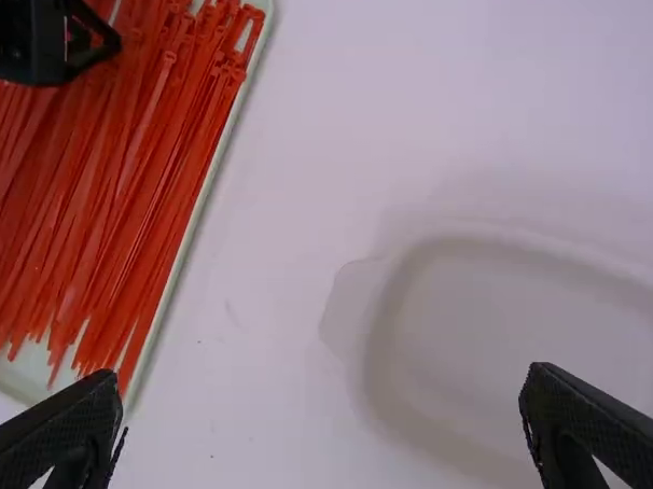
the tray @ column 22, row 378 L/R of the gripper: left
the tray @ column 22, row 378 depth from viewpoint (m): 0.339
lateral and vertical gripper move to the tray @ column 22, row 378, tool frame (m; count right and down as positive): -0.244, 0.179
